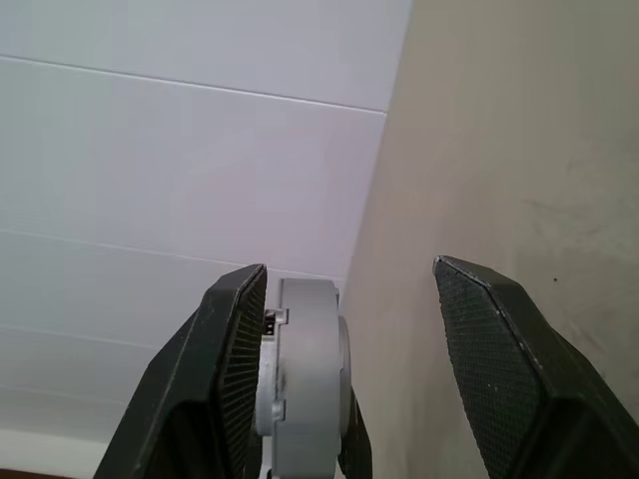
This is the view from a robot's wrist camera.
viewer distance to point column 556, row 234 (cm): 10.1
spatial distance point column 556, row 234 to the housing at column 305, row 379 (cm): 8.1
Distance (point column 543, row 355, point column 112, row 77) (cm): 72.8
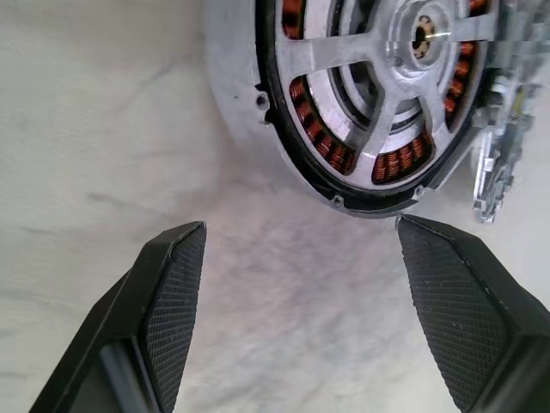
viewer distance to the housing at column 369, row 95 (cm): 11.0
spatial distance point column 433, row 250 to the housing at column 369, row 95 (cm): 5.4
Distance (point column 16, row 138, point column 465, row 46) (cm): 14.6
